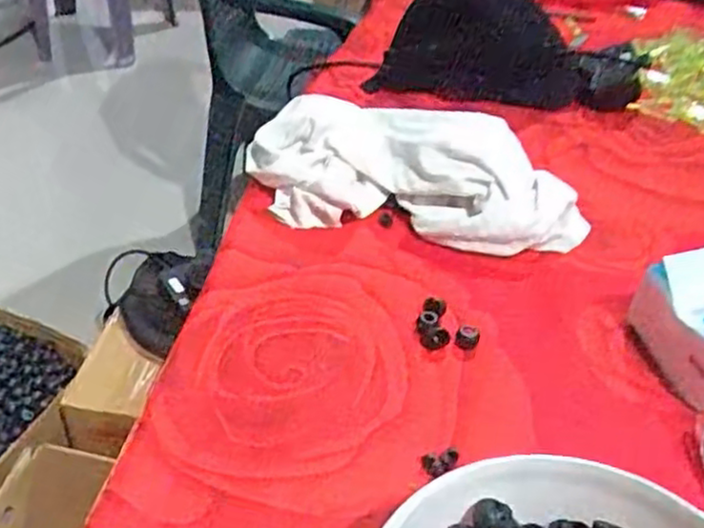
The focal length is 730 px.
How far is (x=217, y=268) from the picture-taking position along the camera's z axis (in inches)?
19.41

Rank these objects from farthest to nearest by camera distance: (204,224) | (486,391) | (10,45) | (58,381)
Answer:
1. (10,45)
2. (204,224)
3. (58,381)
4. (486,391)

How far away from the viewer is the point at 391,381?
17.34 inches

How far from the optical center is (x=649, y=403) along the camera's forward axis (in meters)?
0.423

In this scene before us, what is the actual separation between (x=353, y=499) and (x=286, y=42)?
97.2 cm

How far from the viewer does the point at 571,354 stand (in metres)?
0.455

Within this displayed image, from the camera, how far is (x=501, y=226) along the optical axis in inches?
20.30

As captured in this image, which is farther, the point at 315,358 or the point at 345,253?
the point at 345,253

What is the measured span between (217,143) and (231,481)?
88.0 cm

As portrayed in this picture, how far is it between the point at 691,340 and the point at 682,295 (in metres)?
0.027

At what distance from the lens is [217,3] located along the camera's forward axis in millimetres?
1043

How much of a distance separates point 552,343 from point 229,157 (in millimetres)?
839

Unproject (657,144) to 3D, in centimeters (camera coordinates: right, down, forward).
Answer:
(27.6, -10.8, 65.4)

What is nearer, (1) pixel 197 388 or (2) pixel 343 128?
(1) pixel 197 388

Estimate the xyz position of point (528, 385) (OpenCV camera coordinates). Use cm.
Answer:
(10.6, 7.3, 43.5)

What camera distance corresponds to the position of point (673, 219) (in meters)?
0.562

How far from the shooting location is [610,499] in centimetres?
31.0

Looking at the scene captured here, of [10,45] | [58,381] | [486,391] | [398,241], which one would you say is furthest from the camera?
[10,45]

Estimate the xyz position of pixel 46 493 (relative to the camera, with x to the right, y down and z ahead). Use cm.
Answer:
(-30.4, 22.8, 72.2)

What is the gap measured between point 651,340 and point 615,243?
11.7 cm

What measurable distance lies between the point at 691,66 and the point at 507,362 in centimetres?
52.0

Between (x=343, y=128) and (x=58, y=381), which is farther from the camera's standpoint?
(x=58, y=381)

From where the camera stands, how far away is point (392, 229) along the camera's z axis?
553mm
